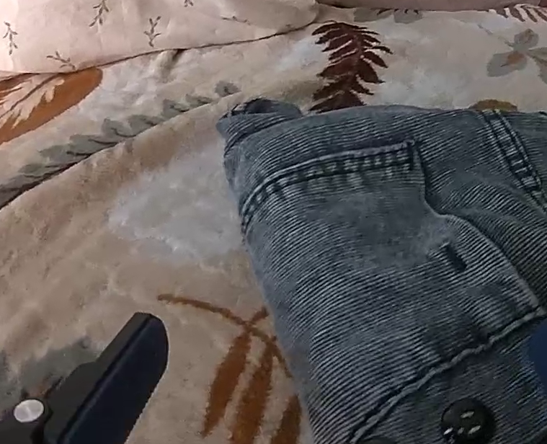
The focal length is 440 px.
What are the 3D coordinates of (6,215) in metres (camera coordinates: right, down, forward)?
(-0.144, 0.000, 0.206)

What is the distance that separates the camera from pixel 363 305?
0.121 m

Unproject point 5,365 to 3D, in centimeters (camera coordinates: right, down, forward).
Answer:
(-11.7, 6.2, 15.9)

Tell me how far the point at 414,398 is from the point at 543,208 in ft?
0.299

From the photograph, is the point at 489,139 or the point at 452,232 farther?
the point at 489,139

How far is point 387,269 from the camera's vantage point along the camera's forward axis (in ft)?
0.418

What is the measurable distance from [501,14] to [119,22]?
0.424m

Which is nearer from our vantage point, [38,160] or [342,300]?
[342,300]

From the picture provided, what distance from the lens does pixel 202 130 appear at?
9.99 inches

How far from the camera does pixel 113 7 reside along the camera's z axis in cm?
29.5

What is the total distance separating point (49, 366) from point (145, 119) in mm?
166

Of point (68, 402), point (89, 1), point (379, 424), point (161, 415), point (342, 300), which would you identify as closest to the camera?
point (68, 402)

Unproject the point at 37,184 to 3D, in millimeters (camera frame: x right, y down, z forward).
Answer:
(-137, -19, 229)

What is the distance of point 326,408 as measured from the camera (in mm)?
111

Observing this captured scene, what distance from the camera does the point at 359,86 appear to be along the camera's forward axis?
0.968 ft

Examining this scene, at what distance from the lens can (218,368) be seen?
167 mm

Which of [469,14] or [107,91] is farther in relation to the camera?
[469,14]

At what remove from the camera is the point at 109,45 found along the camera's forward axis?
30.7 centimetres

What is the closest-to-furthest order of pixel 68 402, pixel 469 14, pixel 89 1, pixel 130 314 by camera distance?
pixel 68 402 → pixel 130 314 → pixel 89 1 → pixel 469 14

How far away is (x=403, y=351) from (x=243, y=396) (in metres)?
0.075

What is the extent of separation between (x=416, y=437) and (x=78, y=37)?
0.332 metres

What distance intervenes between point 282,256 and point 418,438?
0.069m

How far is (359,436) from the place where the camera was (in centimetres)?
10.1
